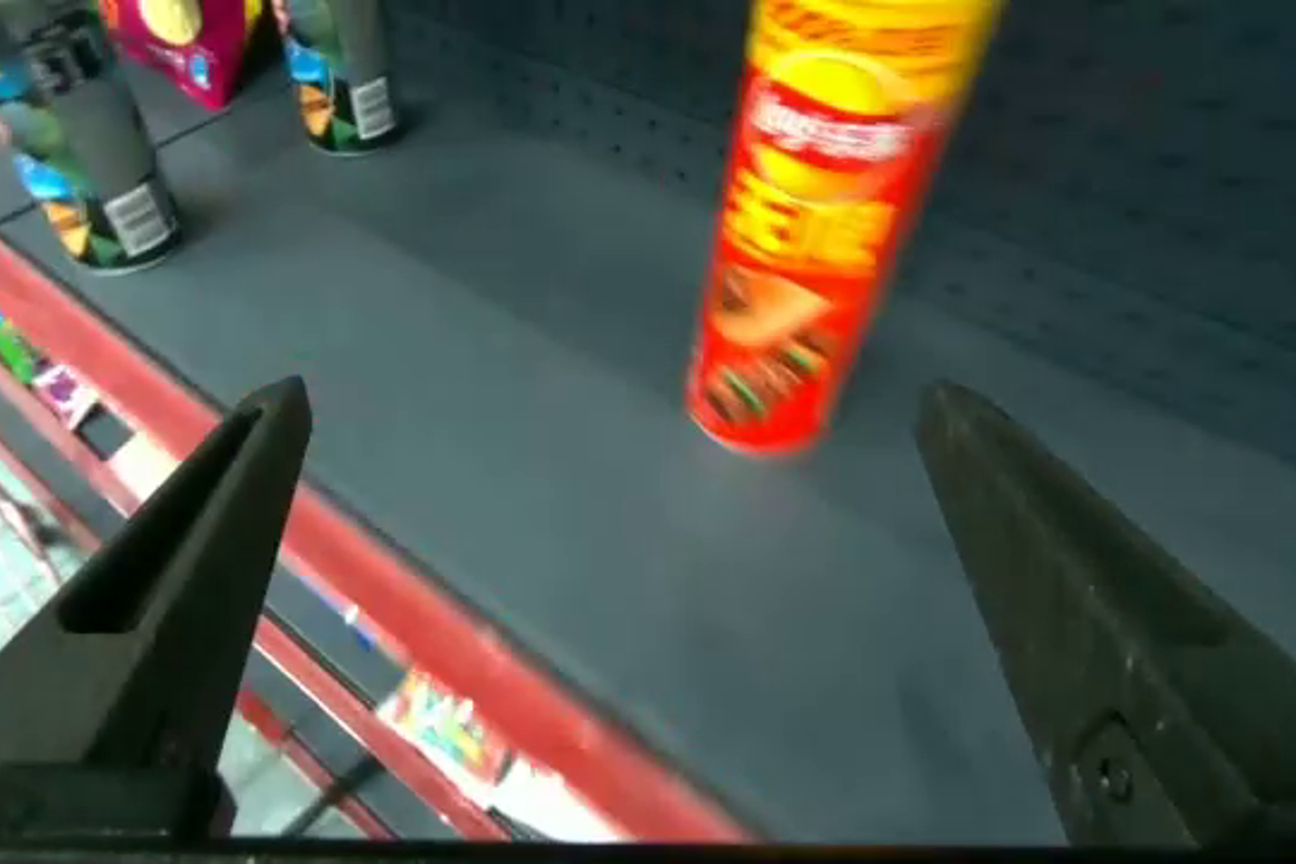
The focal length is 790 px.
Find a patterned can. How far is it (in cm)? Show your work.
Position in the image: (30, 49)
Edges: (8, 147), (118, 79)
Apparent size = √((118 − 8)² + (147 − 79)²) = 129 px
Physical size ≈ 6.1 cm
Depth = focal length × physical size / apparent size = 790 × 6.1 / 129 = 37.4 cm
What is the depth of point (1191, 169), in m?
0.336
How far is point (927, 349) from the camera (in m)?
0.415
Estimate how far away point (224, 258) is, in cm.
45.3
